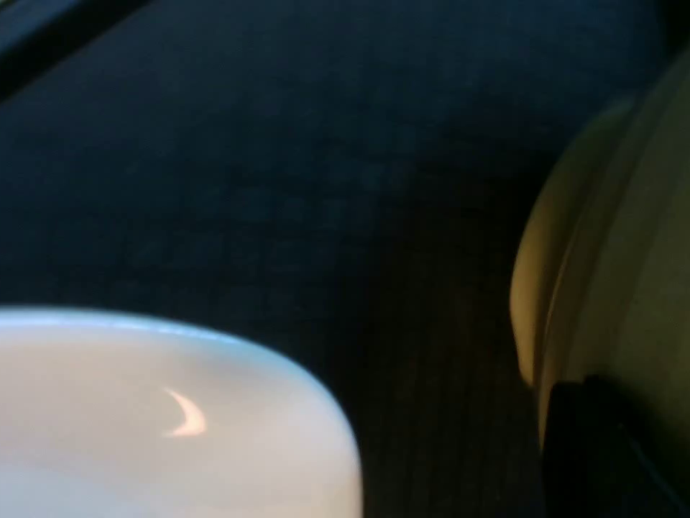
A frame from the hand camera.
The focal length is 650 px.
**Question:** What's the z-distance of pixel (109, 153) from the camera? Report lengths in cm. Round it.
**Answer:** Around 11 centimetres.

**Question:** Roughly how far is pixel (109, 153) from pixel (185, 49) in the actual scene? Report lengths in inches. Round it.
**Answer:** They're about 1 inch apart.

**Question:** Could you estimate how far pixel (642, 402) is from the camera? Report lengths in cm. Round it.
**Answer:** Estimated at 9 centimetres.

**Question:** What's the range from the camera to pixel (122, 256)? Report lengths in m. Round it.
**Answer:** I'd say 0.12 metres.

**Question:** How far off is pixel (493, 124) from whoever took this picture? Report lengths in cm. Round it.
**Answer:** Approximately 17 centimetres.

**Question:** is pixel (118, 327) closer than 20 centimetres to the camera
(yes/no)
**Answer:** Yes

